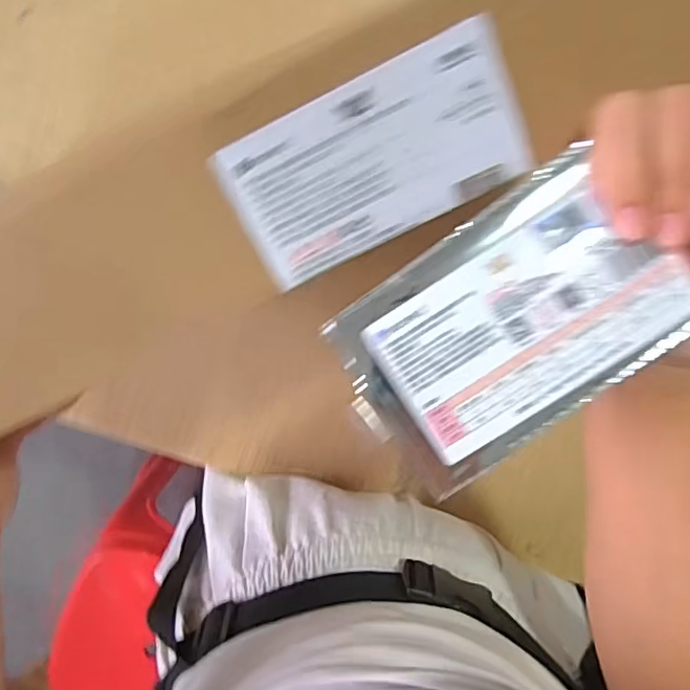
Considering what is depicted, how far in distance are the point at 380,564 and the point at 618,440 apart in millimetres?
180

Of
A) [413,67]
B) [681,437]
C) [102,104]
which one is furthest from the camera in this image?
[102,104]

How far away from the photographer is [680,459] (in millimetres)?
259

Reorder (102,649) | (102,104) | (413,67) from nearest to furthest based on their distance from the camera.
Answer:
(413,67)
(102,104)
(102,649)

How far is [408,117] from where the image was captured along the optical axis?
0.216 metres

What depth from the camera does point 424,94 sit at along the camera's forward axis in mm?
213

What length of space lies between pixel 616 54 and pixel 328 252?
0.120 m

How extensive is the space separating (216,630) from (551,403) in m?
0.268

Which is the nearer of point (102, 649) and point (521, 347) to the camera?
point (521, 347)

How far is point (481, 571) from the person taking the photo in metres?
0.400

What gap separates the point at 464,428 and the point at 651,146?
0.108m

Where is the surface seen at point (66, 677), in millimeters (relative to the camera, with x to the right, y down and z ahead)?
(-387, 464, 870)

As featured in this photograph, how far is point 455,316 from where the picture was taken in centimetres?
21.5

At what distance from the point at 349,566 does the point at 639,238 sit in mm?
267

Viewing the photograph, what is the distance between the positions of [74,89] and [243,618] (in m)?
0.429

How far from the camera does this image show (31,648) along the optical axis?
1102 mm

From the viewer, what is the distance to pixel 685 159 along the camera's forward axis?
0.197 meters

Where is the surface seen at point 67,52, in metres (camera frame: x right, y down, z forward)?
(-0.227, -0.239, 0.519)

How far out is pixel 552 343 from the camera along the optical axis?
0.701 ft

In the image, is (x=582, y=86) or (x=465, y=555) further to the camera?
(x=465, y=555)

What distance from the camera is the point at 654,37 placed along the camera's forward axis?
21.9 centimetres

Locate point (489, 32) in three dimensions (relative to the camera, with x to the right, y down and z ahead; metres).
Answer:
(0.047, -0.102, 0.208)
